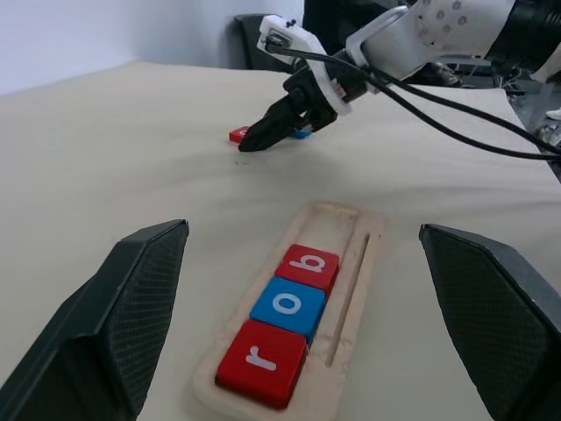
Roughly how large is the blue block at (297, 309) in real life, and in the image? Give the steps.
Physical size ≈ 3.3 cm
Opposite edges: (261, 294), (319, 319)
Apparent size = √((319 - 261)² + (319 - 294)²) = 63 px
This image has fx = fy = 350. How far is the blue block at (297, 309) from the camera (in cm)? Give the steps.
Depth = focal length · physical size / apparent size = 350 · 3.3 / 63 = 18.3 cm
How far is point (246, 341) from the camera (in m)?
0.16
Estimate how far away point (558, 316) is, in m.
0.06
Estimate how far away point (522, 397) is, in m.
0.06
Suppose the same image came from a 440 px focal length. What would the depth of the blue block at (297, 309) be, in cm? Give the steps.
Depth = focal length · physical size / apparent size = 440 · 3.3 / 63 = 23.0 cm
